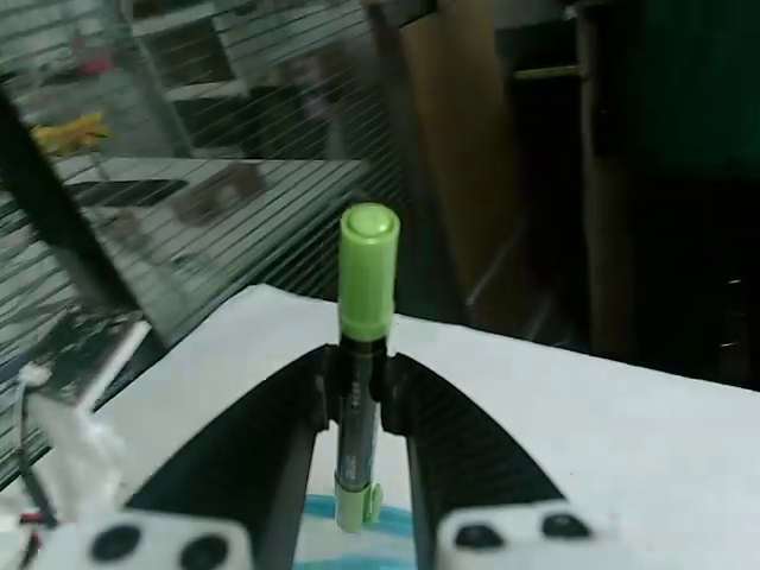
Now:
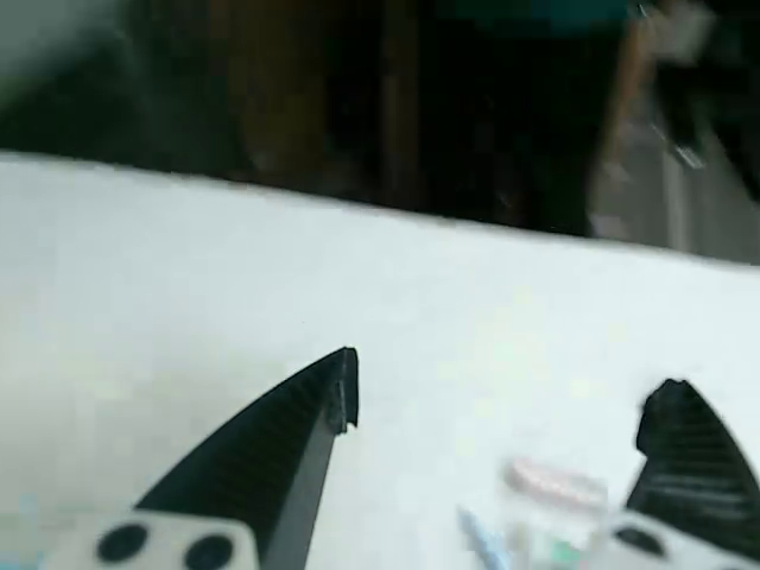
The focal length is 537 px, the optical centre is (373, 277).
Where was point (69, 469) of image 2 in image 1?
[356, 536]
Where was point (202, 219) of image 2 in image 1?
[449, 349]
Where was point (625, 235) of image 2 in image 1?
out of view
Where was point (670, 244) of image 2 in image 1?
out of view
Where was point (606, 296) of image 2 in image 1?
out of view
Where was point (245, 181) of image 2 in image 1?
[456, 315]
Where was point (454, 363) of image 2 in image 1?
[685, 495]
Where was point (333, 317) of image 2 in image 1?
[564, 440]
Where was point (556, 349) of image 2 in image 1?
out of view
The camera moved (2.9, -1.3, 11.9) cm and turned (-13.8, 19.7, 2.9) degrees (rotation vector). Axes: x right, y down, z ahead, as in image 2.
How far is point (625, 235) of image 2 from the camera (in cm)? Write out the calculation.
In image 1: out of view, so can't triangulate
Estimated depth ≈ 149.3 cm
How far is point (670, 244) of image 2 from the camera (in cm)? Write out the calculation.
In image 1: out of view, so can't triangulate
Estimated depth ≈ 146.1 cm
